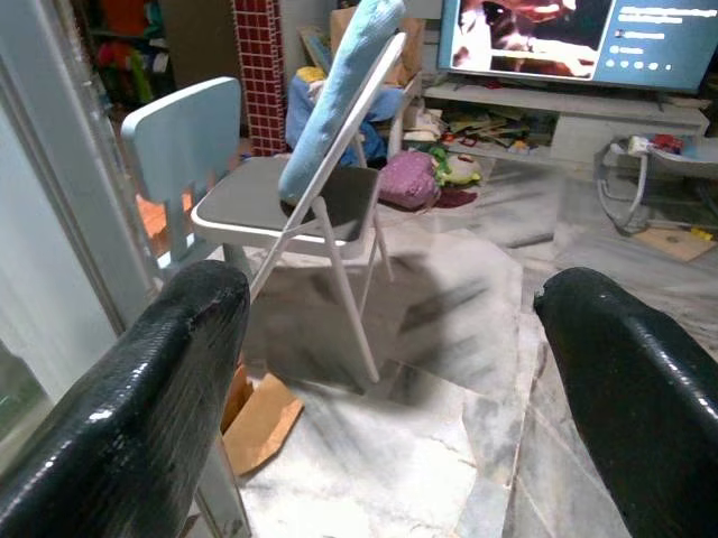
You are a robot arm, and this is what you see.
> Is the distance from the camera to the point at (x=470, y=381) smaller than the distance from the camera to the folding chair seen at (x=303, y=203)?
nope
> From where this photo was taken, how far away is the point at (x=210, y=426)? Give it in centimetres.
8.1 cm
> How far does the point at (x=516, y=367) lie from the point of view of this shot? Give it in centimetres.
110.6 cm
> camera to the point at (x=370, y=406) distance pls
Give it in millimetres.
1014 mm
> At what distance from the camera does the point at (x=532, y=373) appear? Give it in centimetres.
108.8 cm
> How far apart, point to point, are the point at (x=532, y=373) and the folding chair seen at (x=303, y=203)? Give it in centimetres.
69.6 cm
